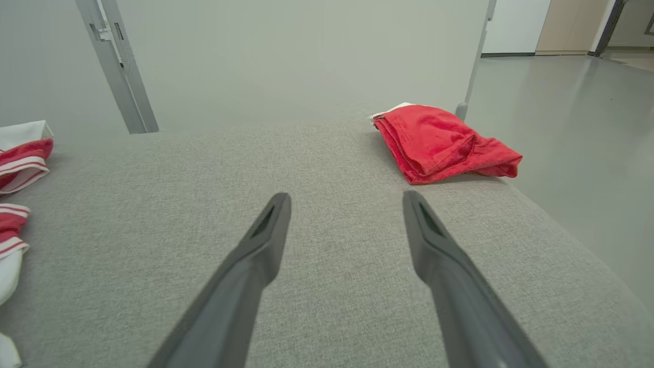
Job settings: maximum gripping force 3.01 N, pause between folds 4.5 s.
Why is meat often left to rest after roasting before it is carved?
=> Resting helps the meat hold on to its juices, so less liquid runs out when it is carved.
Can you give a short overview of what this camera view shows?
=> The view looks across a grey, fabric-like surface with folded red and white cloth items on it, some of them cut off at the left edge. A pale panel stands behind the surface, and a smooth floor stretches away on the right. Dark gripper fingers point into the scene from below.
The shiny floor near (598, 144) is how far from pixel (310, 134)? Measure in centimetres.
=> 162.9 cm
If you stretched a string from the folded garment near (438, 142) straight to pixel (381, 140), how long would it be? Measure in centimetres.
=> 9.5 cm
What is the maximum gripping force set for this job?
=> The maximum gripping force is set to 3.01 N.
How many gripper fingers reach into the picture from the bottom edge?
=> Two gripper fingers reach in from the bottom edge.
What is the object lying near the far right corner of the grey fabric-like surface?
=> It is a folded piece of red cloth, possibly a garment, with a bit of white at its edge.
